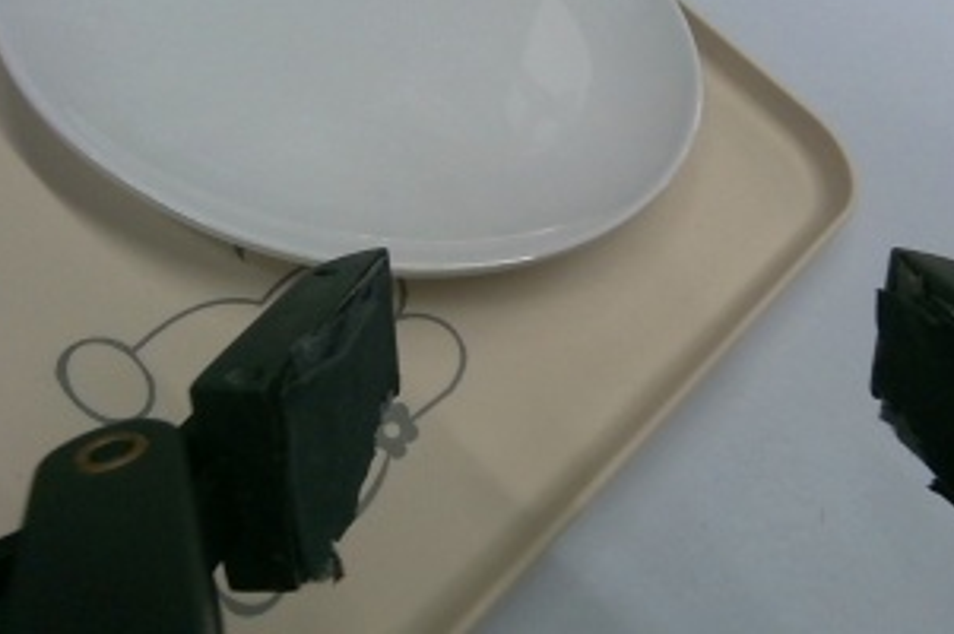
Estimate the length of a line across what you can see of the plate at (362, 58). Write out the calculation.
Physical span ≈ 19.6 cm
Edges: (11, 74), (698, 74)
Span in the image = 698 - 11 = 687 px
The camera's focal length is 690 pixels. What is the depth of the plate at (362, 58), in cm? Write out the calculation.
Depth = focal length · physical span / span in the image = 690 · 19.6 / 687 = 19.7 cm
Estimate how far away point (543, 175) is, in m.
0.213
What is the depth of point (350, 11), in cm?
22.8
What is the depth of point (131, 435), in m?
0.064
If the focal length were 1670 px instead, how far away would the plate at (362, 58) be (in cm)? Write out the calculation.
Depth = focal length · physical span / span in the image = 1670 · 19.6 / 687 = 47.6 cm
